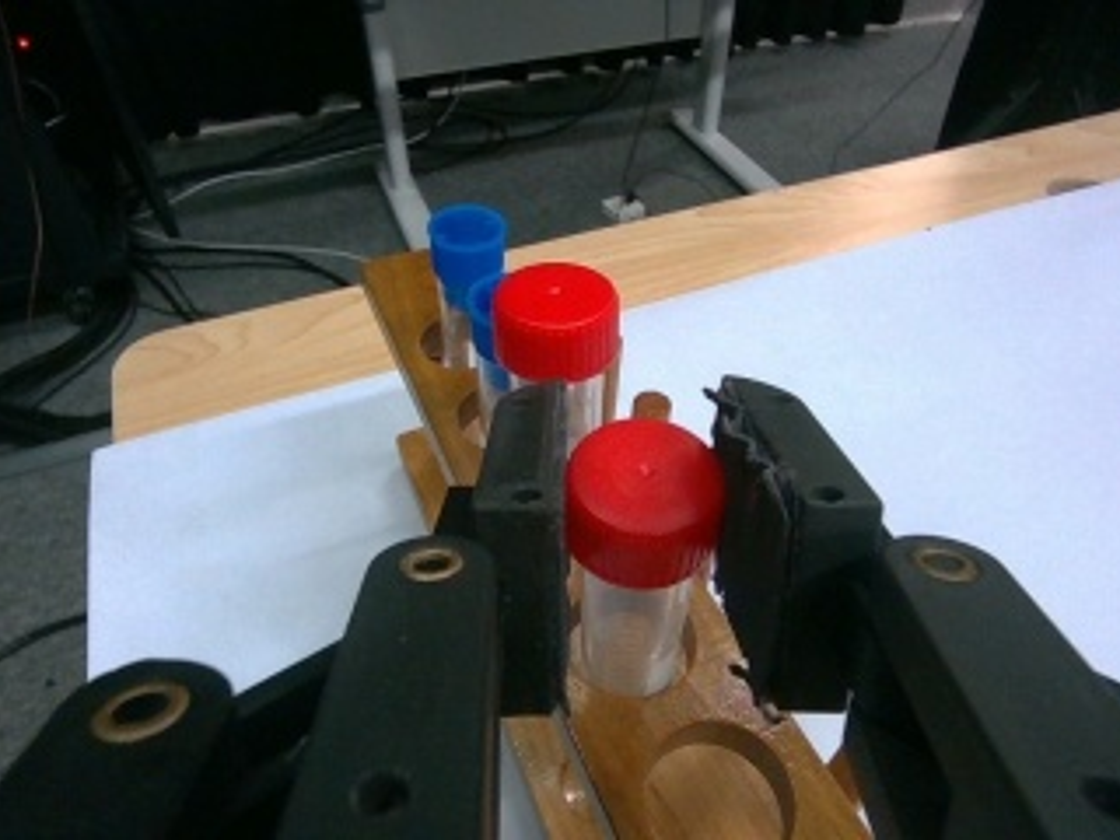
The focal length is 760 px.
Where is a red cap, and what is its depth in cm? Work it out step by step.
Position in the image: (558, 330)
Edge pixels: (495, 322), (617, 322)
Size in the image = 617 - 495 = 122 px
Real size ≈ 1.9 cm
Distance = focal length × real size / size in the image = 760 × 1.9 / 122 = 11.8 cm
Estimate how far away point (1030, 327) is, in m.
0.334
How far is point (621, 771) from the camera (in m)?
0.119
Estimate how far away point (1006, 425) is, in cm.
29.0
